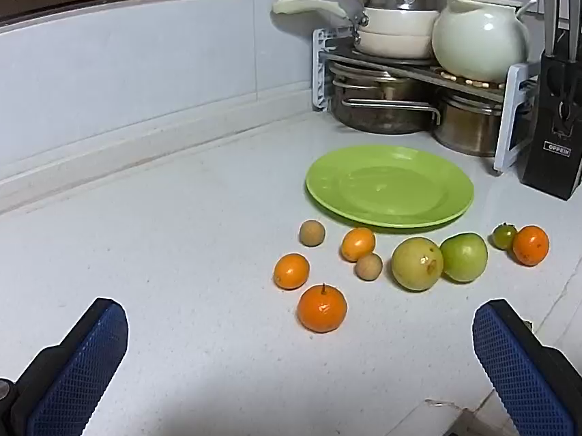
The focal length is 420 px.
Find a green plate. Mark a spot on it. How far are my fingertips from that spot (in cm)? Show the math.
Where the fingertips would meet: at (299, 290), depth ≈ 13.1 cm
Green plate: at (386, 185), depth ≈ 55.9 cm
Ahead = object depth − fingertip depth = 55.9 − 13.1 = 42.8 cm
Right of the fingertips ≈ 11.7 cm
Down from the fingertips ≈ -2.9 cm
Total distance = √(ahead² + right² + down²) = √(42.8² + 11.7² + (-2.9)²) = 44.5 cm
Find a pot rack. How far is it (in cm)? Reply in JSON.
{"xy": [333, 44], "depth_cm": 78.5}
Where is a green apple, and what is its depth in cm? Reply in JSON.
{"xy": [466, 250], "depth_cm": 37.0}
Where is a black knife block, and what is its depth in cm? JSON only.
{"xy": [564, 140], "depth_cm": 50.5}
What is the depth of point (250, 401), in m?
0.28
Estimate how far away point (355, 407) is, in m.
0.27
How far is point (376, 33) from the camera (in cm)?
68.6
